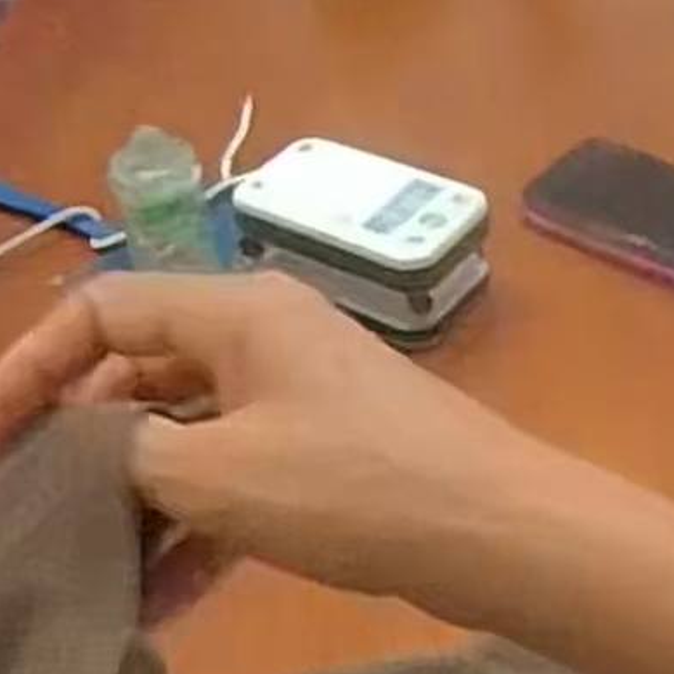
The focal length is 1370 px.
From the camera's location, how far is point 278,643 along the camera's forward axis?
1.810 feet

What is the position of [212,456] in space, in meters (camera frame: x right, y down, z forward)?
(-0.027, 0.025, 0.295)

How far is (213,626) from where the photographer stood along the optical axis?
0.55 meters

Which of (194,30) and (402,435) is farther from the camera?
(194,30)

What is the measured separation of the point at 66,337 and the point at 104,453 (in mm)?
33

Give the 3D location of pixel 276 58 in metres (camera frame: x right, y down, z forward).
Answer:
(-0.045, -0.205, 0.996)

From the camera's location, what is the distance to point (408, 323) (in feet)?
2.29

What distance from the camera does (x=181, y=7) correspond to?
3.394 feet

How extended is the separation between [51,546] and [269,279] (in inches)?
3.12

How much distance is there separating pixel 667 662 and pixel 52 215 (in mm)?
609

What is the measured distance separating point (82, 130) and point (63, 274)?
134 mm

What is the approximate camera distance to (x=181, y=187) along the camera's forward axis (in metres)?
0.70

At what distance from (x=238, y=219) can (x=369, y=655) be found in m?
0.27

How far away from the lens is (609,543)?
0.27 m

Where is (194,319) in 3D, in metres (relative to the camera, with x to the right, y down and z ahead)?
(-0.033, -0.004, 0.316)

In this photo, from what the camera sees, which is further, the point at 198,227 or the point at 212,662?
the point at 198,227

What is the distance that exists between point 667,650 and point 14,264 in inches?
23.09

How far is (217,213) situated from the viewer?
73.5cm

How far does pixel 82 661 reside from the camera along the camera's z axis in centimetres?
30.4

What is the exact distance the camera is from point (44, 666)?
310 mm

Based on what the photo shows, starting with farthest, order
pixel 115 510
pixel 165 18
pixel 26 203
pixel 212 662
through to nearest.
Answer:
pixel 165 18, pixel 26 203, pixel 212 662, pixel 115 510

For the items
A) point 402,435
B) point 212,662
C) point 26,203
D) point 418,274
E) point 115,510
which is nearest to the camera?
point 402,435

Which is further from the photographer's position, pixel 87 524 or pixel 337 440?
pixel 87 524
